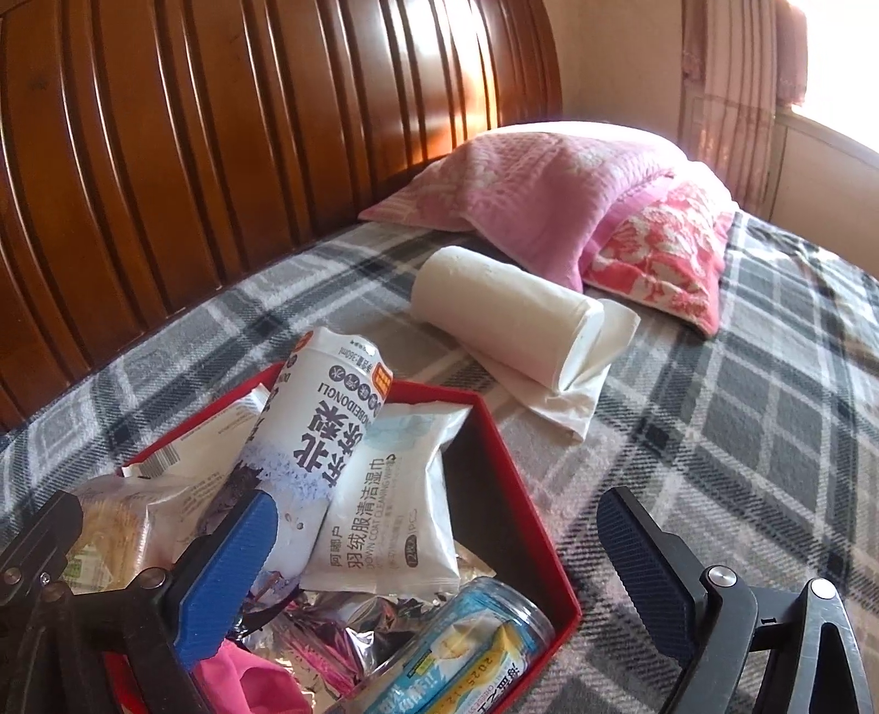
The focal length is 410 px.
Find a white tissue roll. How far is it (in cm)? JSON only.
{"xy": [506, 324], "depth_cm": 28.3}
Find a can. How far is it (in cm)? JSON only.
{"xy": [467, 648], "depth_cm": 12.4}
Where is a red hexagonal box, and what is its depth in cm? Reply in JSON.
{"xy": [517, 499], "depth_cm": 20.5}
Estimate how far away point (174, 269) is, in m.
0.373
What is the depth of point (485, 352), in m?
0.305
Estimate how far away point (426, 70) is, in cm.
51.5
